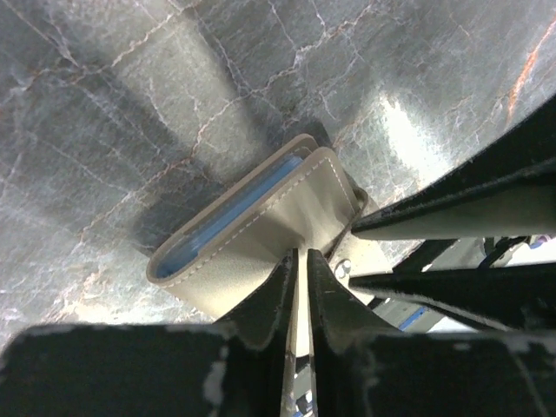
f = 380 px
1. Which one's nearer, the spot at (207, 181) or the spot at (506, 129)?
Closer: the spot at (207, 181)
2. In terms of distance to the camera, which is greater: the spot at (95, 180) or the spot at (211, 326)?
It's the spot at (95, 180).
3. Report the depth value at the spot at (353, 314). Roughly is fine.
It's about 84 mm away.
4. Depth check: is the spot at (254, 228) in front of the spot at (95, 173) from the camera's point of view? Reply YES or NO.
NO.
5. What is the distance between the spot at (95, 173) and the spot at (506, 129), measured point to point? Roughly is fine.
Somewhere around 209 mm.
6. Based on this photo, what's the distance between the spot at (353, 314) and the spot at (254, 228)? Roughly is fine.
Straight line: 57 mm.
